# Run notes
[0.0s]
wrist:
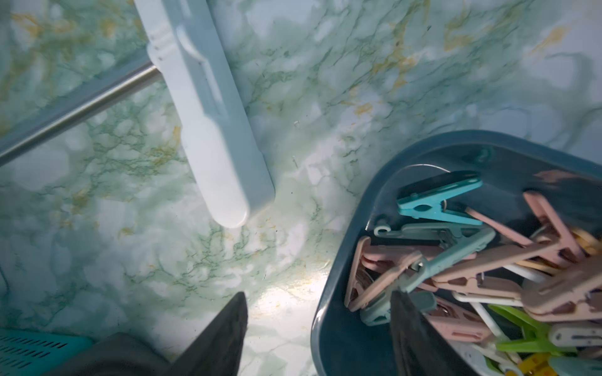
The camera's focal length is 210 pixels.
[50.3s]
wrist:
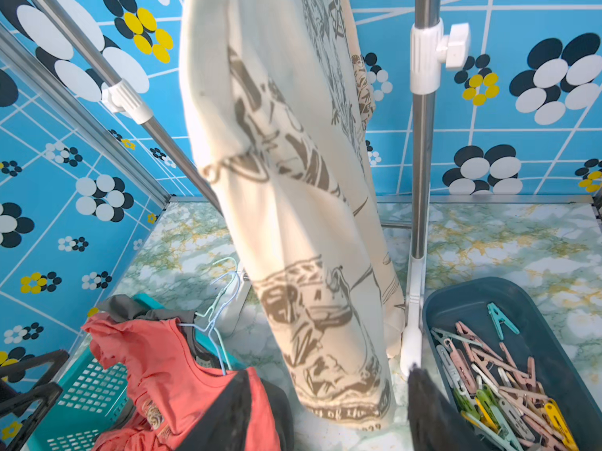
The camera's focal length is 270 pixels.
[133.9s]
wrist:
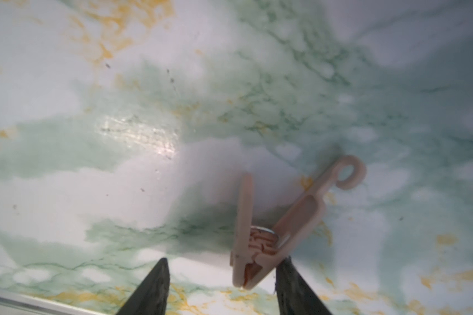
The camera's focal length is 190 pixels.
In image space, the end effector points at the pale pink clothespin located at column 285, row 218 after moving up.
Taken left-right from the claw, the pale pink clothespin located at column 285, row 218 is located 1.3 inches right.
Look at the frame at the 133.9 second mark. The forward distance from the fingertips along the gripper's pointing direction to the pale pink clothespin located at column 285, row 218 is 0.3 inches.
